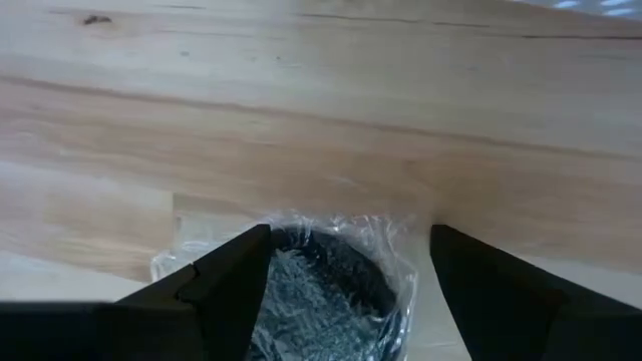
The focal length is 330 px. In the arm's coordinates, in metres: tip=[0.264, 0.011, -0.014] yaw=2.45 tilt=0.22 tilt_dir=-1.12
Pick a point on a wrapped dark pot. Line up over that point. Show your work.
Wrapped dark pot: at (321, 286)
Where the gripper would land: (351, 237)
Offset right in the image ≈ -0.010 m
Offset up in the image ≈ -0.018 m
Image right, in the arm's axes = (cos(yaw), sin(yaw)) = (cos(2.45), sin(2.45)) = (-0.770, 0.638)
Image up, in the arm's axes = (-sin(yaw), cos(yaw)) = (-0.638, -0.770)
Move = offset right × image right + offset up × image up = -0.010 × (-0.770, 0.638) + (-0.018) × (-0.638, -0.770) = (0.019, 0.007) m
New position = tip + move = (0.264, 0.011) + (0.019, 0.007) = (0.283, 0.018) m
Distance to move = √(0.019² + 0.007²) = 0.02025 m
Lined up before the move (within 0.02 m)? 0.02025 ≥ 0.02, so no
